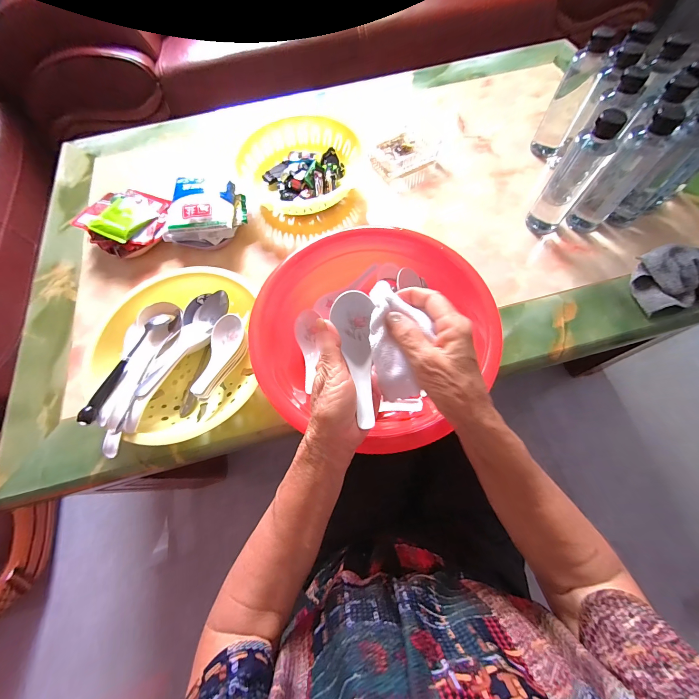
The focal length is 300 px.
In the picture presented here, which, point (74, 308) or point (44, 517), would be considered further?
point (44, 517)

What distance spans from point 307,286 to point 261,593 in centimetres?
35.2

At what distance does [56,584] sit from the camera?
781 millimetres

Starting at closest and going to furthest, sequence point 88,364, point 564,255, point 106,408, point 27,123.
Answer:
point 106,408 → point 88,364 → point 564,255 → point 27,123

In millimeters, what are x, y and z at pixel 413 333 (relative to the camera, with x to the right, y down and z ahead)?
(55, -14, 257)

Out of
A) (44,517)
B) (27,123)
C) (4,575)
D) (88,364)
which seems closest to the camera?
(88,364)

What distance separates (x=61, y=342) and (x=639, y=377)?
1.451m

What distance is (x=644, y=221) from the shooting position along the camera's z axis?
52.7cm

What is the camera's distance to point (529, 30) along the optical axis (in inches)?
42.48

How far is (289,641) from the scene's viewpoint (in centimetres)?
27.6

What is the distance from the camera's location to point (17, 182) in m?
0.928

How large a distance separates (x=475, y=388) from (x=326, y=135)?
23.56 inches

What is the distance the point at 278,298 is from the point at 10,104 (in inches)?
52.20

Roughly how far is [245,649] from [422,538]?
0.940 ft

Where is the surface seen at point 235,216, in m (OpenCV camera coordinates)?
(-0.204, -0.238, 0.537)

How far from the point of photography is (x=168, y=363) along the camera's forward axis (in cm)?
41.4

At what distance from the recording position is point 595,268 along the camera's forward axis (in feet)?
1.615

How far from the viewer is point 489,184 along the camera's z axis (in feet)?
1.926

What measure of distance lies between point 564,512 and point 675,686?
100 millimetres

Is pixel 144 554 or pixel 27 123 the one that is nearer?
pixel 144 554

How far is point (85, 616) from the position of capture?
745mm

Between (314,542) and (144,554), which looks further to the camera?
(144,554)

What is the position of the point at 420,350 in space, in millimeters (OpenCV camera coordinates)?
(59, 1, 249)
